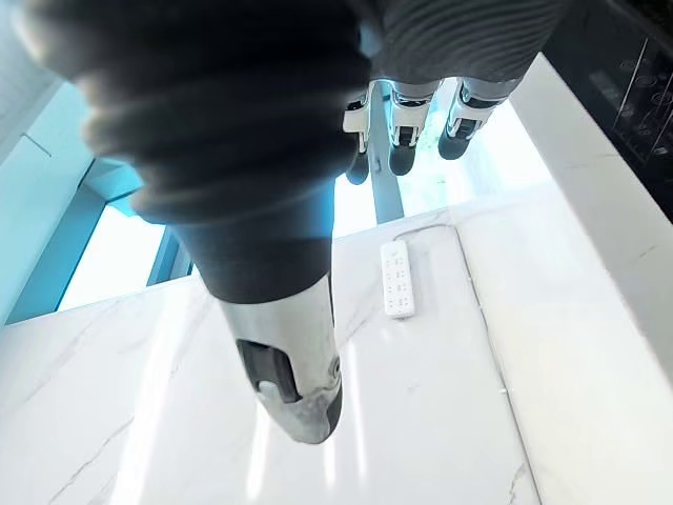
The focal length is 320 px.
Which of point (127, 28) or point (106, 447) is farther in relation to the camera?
point (106, 447)

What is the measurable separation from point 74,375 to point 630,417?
51.42 inches

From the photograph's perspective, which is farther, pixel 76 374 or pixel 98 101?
pixel 76 374

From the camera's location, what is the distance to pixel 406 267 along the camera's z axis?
818 millimetres

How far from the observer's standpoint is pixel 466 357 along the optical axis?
2.143 ft

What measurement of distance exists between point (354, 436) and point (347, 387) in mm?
95

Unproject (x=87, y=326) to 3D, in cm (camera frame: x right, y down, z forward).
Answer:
(-85.4, 21.7, 112.3)

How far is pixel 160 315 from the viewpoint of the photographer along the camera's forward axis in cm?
103.3

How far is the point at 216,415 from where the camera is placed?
2.531ft

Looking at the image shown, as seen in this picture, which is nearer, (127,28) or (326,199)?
(127,28)

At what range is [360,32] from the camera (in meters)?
0.052

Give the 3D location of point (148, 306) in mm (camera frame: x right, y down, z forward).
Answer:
(-613, 141, 1082)

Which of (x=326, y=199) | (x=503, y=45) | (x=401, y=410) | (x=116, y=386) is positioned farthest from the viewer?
(x=116, y=386)

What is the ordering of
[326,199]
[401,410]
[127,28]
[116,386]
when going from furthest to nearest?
[116,386], [401,410], [326,199], [127,28]

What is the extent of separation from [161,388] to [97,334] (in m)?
0.410

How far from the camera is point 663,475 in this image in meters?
0.187

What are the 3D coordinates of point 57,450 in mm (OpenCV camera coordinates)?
(-746, 510, 859)

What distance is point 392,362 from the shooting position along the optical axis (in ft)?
2.286

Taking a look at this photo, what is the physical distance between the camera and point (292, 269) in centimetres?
6.3

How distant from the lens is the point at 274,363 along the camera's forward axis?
0.222 feet

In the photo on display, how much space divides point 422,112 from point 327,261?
11.1 centimetres

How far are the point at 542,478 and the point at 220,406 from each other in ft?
2.167

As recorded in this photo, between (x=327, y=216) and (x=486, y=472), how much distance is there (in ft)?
2.154
